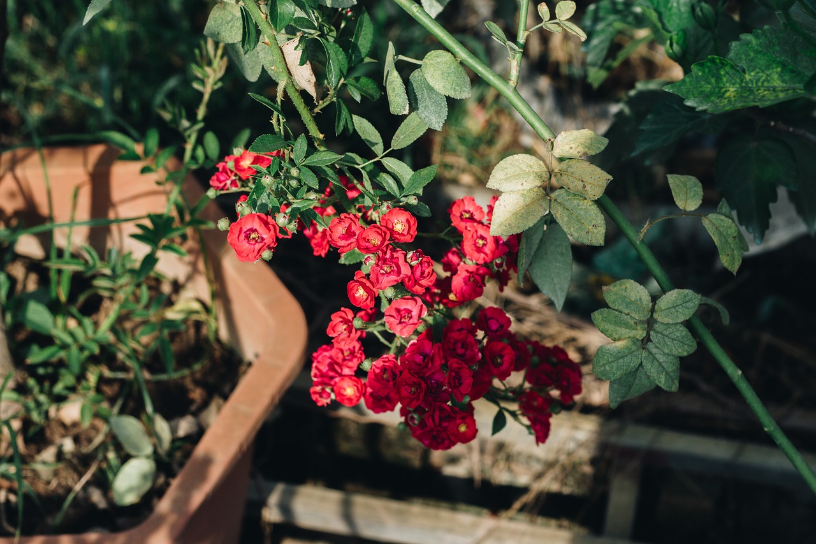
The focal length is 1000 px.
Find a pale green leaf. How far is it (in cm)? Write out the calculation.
Location: (553, 264)
Endpoints: (550, 223), (556, 308)
Size in the image = √((556 − 550)² + (308 − 223)²) = 85 px
True size ≈ 5.2 cm
Depth = focal length × true size ÷ size in the image = 1000 × 5.2 ÷ 85 = 61.2 cm
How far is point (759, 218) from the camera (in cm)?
74.3
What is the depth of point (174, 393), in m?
0.87
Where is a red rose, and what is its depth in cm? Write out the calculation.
Location: (252, 236)
Endpoints: (234, 249), (274, 220)
Size in the image = √((274 − 234)² + (249 − 220)²) = 49 px
True size ≈ 2.8 cm
Depth = focal length × true size ÷ size in the image = 1000 × 2.8 ÷ 49 = 57.1 cm
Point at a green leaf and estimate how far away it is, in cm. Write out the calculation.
Location: (754, 177)
Endpoints: (757, 138), (757, 242)
Size in the image = 242 − 138 = 104 px
True size ≈ 7.7 cm
Depth = focal length × true size ÷ size in the image = 1000 × 7.7 ÷ 104 = 74.0 cm
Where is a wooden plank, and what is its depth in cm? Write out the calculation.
Location: (405, 518)
Endpoints: (268, 502), (626, 541)
Size in the image = √((626 − 268)² + (541 − 502)²) = 360 px
True size ≈ 33.0 cm
Depth = focal length × true size ÷ size in the image = 1000 × 33.0 ÷ 360 = 91.7 cm
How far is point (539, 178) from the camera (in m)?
0.58
